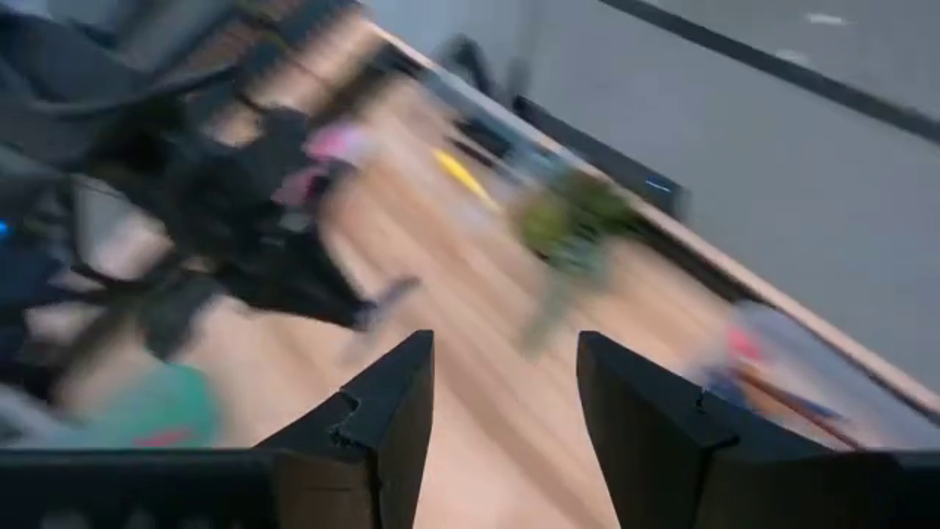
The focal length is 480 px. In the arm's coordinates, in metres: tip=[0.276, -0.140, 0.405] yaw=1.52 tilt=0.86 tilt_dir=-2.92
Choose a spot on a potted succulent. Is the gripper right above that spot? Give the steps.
Potted succulent: at (576, 213)
Where the gripper would land: (602, 465)
Offset right in the picture ≈ 0.006 m (measured in the arm's xy plane; from this camera angle, the point appears left of the landing spot)
Offset up in the picture ≈ 0.234 m
Picture right, in the arm's axes = (cos(yaw), sin(yaw)) = (cos(1.52), sin(1.52)) = (0.051, 0.999)
Picture up, in the arm's axes = (-sin(yaw), cos(yaw)) = (-0.999, 0.051)
Move = offset right × picture right + offset up × picture up = 0.006 × (0.051, 0.999) + 0.234 × (-0.999, 0.051) = (-0.233, 0.018) m
Target = tip + move = (0.276, -0.140) + (-0.233, 0.018) = (0.043, -0.122) m
Length of the move = √((-0.233)² + 0.018²) = 0.234 m
Lined up (within 0.02 m)? 0.234 ≥ 0.02, so no
